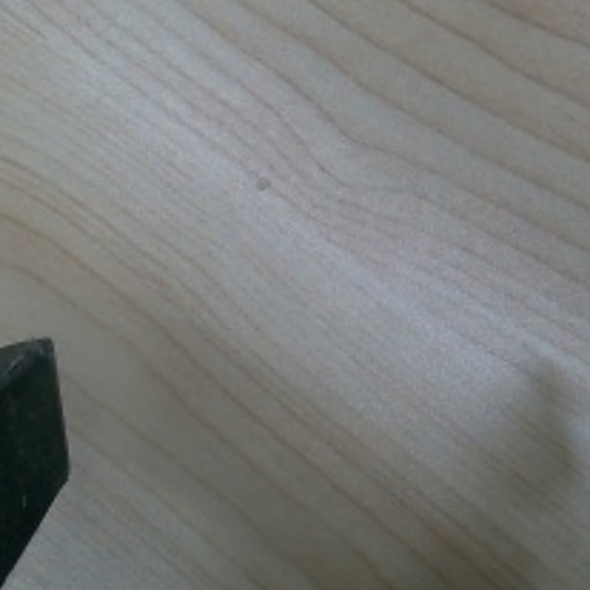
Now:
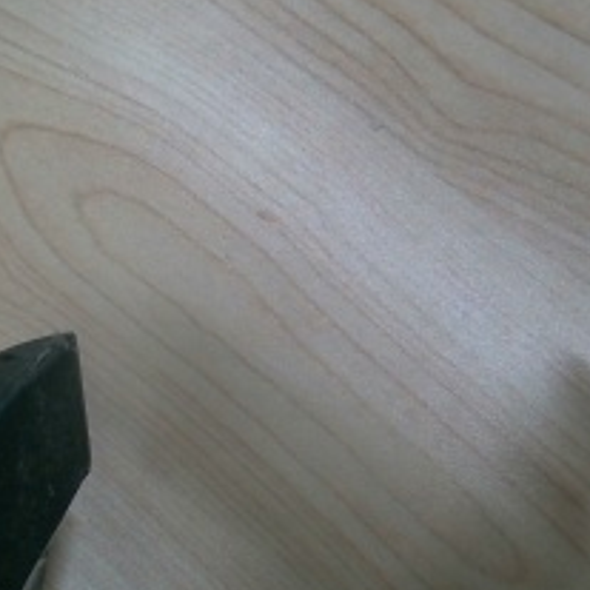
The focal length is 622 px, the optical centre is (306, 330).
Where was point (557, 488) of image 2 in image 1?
[442, 541]
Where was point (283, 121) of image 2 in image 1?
[168, 181]
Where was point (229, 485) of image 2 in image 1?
[124, 556]
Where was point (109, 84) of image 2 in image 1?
out of view
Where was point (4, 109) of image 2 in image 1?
out of view
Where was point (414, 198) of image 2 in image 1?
[301, 258]
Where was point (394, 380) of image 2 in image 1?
[285, 443]
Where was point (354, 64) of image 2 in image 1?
[239, 121]
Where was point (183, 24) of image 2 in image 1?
[62, 80]
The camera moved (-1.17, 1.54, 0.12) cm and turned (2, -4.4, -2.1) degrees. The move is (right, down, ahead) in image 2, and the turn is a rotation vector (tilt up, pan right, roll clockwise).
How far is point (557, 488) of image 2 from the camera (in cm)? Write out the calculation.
In image 1: (442, 541)
Lens distortion: small
Without the rotation = (442, 541) rotated by (-2, 4.4, 2.1) degrees = (487, 576)
Parallax in y = 576 − 488 = 88 px
Pixels from centre = 576 − 330 = 246 px
Depth = (focal length × move down − pixels from centre × move ahead) / parallax = (622 × 1.54 − 246 × 0.12) / 88 = (957.88 − 29.52) / 88 = 928.36 / 88 = 10.5 cm
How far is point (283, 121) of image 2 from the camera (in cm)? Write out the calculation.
In image 1: (168, 181)
Lens distortion: small
Without the rotation = (168, 181) rotated by (-2, 4.4, 2.1) degrees = (223, 202)
Parallax in y = 202 − 121 = 81 px
Pixels from centre = 202 − 330 = -128 px
Depth = (focal length × move down − pixels from centre × move ahead) / parallax = (622 × 1.54 − (-128) × 0.12) / 81 = (957.88 − (-15.36)) / 81 = 973.24 / 81 = 12.0 cm
